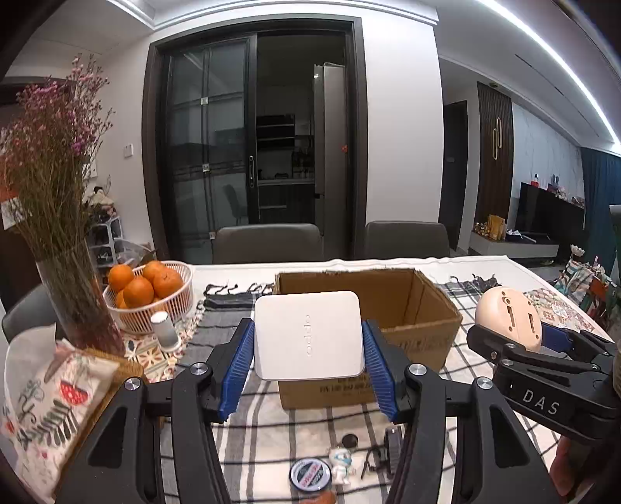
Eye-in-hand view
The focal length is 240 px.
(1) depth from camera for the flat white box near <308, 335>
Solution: 0.107 m
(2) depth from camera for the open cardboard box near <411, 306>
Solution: 0.382 m
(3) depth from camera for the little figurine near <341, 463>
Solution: 0.199 m
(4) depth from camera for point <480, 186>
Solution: 2.185 m
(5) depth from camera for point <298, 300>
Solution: 0.115 m
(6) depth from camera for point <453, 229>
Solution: 2.863 m
